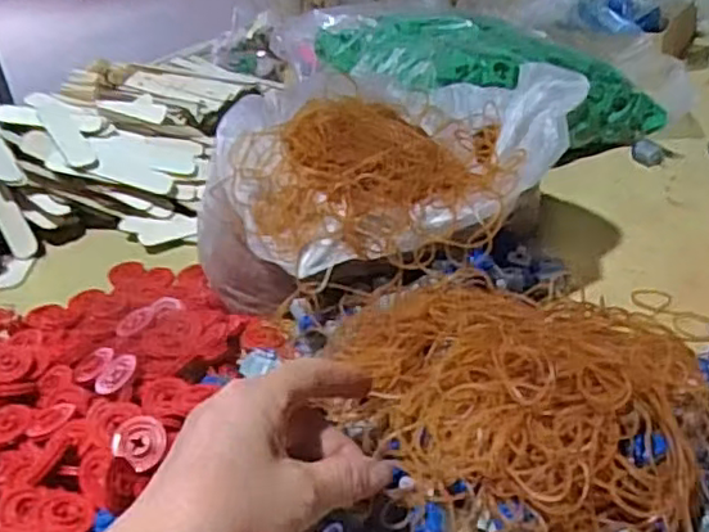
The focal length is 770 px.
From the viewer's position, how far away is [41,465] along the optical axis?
46.9cm

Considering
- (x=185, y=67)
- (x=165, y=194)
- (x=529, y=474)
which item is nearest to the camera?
(x=529, y=474)

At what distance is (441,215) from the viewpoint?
51.2 cm

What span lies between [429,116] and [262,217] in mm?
159

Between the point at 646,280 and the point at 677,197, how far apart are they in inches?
4.85

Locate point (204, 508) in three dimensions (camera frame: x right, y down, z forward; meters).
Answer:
(-0.054, 0.087, 0.279)

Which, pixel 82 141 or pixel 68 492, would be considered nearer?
pixel 68 492

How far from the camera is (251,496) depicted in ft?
0.95

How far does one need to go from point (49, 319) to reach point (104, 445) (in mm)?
214

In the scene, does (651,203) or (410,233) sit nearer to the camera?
(410,233)

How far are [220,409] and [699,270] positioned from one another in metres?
0.41

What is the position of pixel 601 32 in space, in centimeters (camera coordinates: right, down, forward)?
(28.3, -26.7, 87.6)

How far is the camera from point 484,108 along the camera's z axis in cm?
57.4

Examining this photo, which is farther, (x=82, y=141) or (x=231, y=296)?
(x=82, y=141)

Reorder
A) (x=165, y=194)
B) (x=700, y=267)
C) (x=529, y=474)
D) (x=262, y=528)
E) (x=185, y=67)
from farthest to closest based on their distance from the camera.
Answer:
(x=185, y=67), (x=165, y=194), (x=700, y=267), (x=529, y=474), (x=262, y=528)

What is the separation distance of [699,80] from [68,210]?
728 mm

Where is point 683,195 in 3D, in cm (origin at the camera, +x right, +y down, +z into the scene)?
(28.6, -6.1, 66.3)

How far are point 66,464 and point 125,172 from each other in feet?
1.16

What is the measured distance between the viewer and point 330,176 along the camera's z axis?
0.54 m

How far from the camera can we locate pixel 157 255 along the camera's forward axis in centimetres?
72.1

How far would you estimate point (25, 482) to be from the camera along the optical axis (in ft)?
1.51

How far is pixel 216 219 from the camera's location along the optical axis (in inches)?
24.11

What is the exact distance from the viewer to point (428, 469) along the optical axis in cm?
37.4
